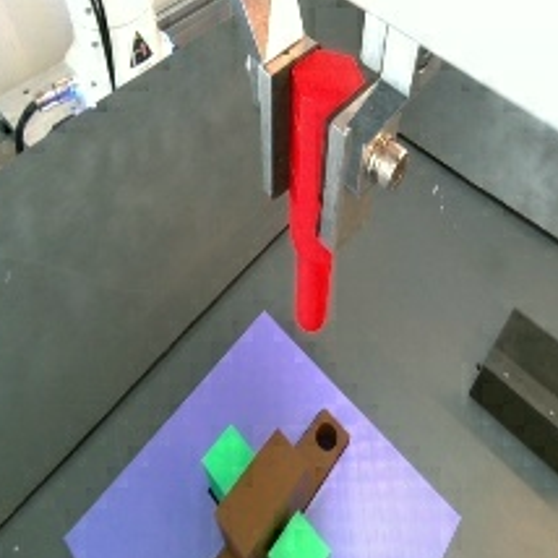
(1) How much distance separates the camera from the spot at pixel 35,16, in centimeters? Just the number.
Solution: 73.6
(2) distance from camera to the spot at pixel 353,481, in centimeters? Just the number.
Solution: 34.4
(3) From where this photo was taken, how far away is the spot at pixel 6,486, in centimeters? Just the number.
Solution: 38.0
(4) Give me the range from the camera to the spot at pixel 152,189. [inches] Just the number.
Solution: 17.9
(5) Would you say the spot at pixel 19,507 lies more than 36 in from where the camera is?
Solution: No.
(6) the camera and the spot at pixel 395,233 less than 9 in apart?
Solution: No.
